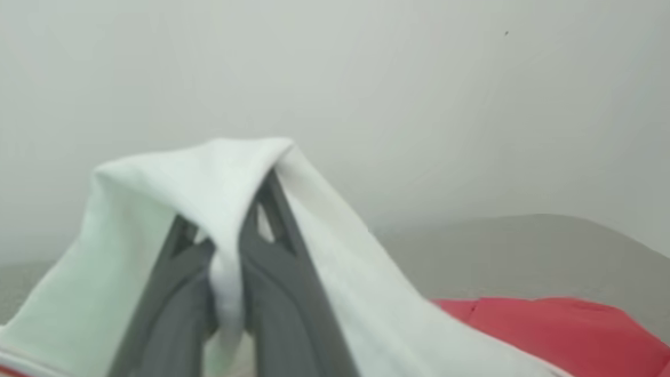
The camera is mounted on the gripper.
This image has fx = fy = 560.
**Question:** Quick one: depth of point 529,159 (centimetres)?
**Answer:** about 91.0 cm

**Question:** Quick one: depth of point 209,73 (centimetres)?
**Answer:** about 58.5 cm

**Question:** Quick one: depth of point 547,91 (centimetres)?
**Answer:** about 87.2 cm

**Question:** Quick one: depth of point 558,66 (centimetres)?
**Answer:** about 86.5 cm

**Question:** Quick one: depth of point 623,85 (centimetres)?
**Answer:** about 95.8 cm

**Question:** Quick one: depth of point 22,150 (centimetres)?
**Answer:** about 50.6 cm

